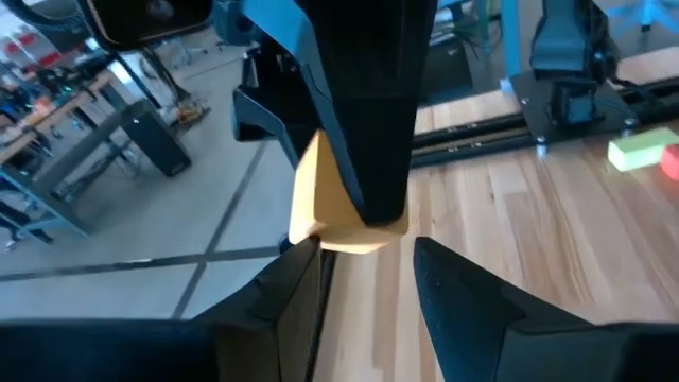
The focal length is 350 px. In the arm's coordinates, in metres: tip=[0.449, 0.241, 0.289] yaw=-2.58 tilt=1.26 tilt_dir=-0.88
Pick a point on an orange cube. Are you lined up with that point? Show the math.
Orange cube: pixel (330, 207)
Where the gripper would land if lowered straight down: (373, 253)
Error right in the image: about -0.004 m
Error up in the image: about 0.000 m
Image right, in the arm's axes = (cos(yaw), sin(yaw)) = (cos(-2.58), sin(-2.58)) = (-0.846, -0.533)
Image up, in the arm's axes = (-sin(yaw), cos(yaw)) = (0.533, -0.846)
Move = error right * image right + error up * image up = -0.004 * (-0.846, -0.533) + 0.000 * (0.533, -0.846) = (0.003, 0.002) m
New position = tip + move = (0.449, 0.241) + (0.003, 0.002) = (0.452, 0.243) m
Length of the move = sqrt(0.003^2 + 0.002^2) = 0.004 m
Lined up (within 0.02 m)? 0.004 < 0.02, so yes
